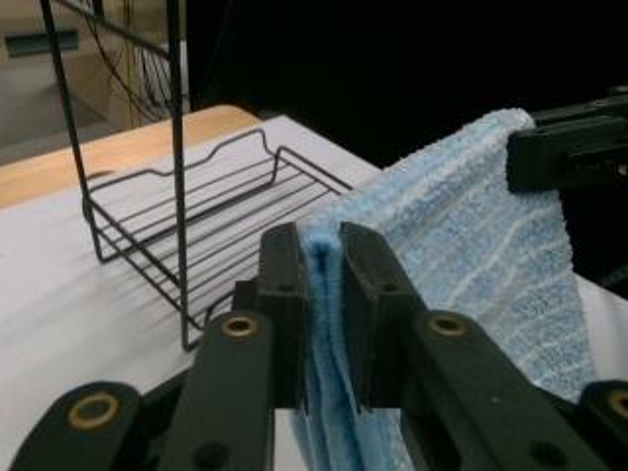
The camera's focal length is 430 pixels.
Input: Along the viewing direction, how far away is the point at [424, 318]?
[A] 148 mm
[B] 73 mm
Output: [B]
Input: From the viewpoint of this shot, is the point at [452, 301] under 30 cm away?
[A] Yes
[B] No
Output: [A]
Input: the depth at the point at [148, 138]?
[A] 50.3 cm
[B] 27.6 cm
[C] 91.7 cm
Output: [A]
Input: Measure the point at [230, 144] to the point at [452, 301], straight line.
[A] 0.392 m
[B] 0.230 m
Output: [A]
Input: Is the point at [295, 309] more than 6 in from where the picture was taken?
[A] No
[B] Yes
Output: [A]
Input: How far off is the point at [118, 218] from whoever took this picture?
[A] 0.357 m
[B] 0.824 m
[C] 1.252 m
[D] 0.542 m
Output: [A]
